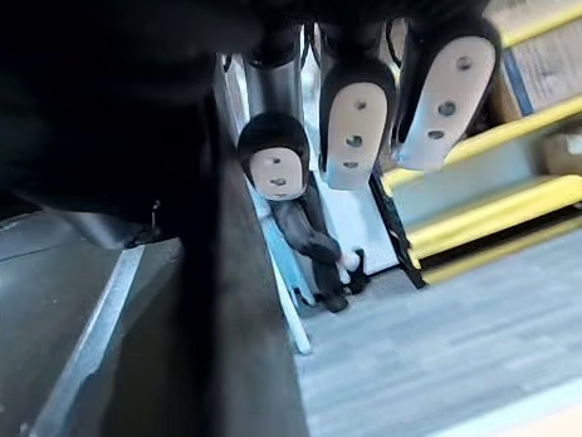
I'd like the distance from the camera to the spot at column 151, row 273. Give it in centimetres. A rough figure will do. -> 9 centimeters
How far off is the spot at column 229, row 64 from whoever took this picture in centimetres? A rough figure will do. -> 9 centimeters
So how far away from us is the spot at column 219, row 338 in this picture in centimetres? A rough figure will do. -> 8 centimeters
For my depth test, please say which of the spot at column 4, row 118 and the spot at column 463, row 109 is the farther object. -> the spot at column 463, row 109
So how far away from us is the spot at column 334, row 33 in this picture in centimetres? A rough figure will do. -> 8 centimeters
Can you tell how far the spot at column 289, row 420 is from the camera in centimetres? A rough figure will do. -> 10 centimeters
